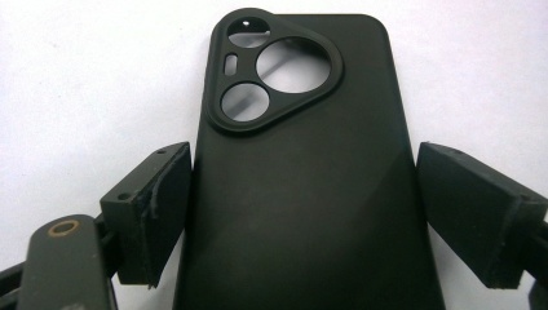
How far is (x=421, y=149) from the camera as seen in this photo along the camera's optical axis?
0.085m

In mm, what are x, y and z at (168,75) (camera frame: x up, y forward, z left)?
(36, 126, 48)

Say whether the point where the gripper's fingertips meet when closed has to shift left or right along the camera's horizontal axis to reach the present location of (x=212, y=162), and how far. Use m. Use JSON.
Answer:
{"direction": "left", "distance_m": 0.029}

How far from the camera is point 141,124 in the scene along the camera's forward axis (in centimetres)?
11.6

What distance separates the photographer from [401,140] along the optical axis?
3.57 inches

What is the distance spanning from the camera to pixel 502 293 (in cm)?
8.1

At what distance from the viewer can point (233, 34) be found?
116 millimetres

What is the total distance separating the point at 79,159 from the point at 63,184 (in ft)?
0.035

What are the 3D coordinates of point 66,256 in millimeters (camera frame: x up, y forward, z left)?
(-19, 52, 39)

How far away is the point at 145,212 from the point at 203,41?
0.324 ft

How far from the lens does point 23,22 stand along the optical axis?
14.2 cm

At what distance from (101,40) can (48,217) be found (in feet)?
0.283

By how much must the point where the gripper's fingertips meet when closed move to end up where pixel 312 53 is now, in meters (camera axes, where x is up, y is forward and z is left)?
(0.044, 0.005, -0.006)

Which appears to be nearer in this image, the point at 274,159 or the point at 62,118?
the point at 274,159

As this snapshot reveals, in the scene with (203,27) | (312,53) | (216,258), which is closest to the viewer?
(216,258)

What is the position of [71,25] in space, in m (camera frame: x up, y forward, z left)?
(0.066, 0.141, 0.102)

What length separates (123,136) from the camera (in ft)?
0.372

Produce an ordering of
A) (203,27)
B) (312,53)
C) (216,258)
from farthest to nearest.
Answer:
(203,27), (312,53), (216,258)

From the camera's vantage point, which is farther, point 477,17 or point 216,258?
point 477,17

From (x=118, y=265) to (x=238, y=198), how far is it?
3.5 centimetres

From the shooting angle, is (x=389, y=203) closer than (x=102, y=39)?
Yes

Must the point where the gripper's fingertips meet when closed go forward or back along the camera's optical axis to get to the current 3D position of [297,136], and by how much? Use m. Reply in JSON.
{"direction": "back", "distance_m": 0.020}

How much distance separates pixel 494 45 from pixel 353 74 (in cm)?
8.4

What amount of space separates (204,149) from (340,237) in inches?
1.97

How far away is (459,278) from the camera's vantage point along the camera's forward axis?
89 millimetres

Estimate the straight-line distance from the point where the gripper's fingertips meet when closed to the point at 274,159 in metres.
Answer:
0.025

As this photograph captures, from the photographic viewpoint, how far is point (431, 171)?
0.081 m
